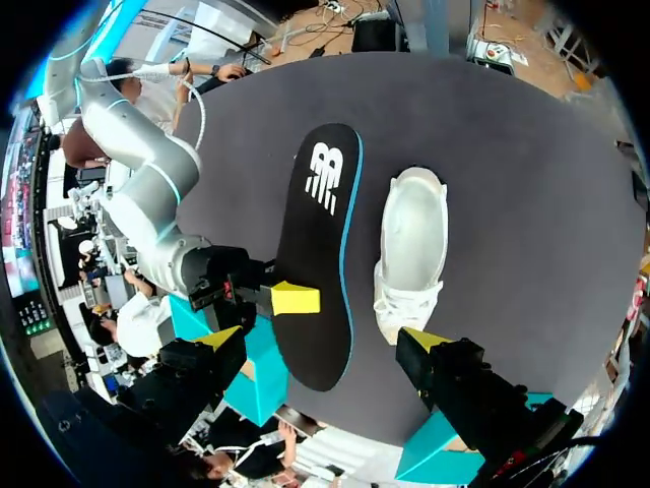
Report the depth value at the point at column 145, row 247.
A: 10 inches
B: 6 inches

A

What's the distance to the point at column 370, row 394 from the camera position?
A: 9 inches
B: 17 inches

B

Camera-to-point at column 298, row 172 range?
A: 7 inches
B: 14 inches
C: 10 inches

A

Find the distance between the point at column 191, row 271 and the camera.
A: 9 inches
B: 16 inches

A

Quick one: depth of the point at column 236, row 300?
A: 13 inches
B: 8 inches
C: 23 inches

B

